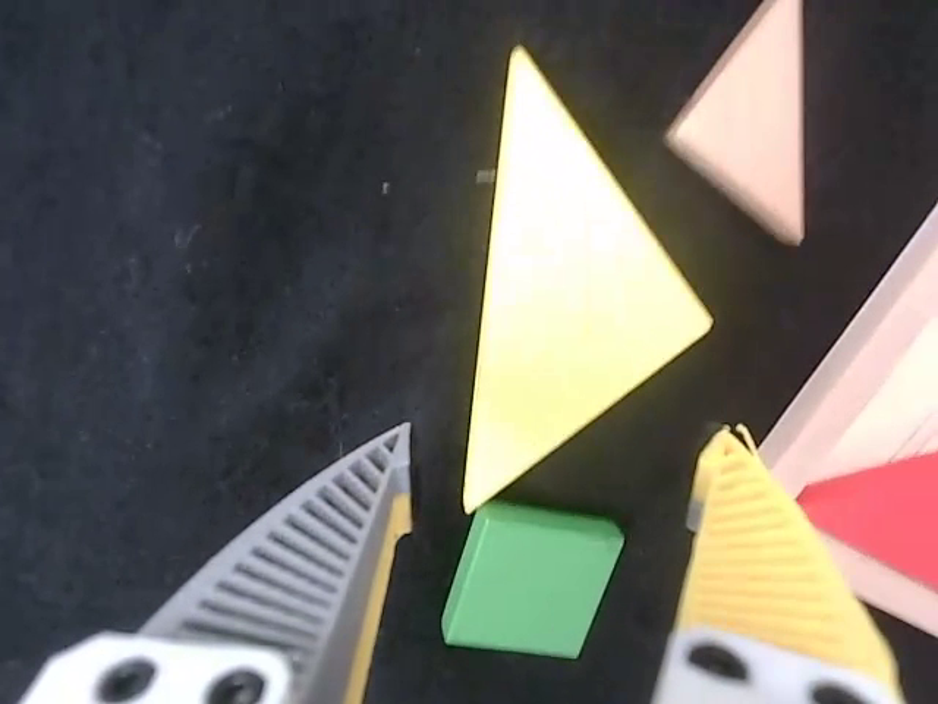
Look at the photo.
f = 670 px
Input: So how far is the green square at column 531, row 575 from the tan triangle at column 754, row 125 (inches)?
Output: 4.1 inches
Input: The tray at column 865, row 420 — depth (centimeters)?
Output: 15.1 centimeters
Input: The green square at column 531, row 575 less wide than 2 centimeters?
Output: no
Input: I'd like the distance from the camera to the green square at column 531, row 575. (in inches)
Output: 6.0 inches
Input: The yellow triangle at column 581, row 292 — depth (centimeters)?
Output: 13.5 centimeters
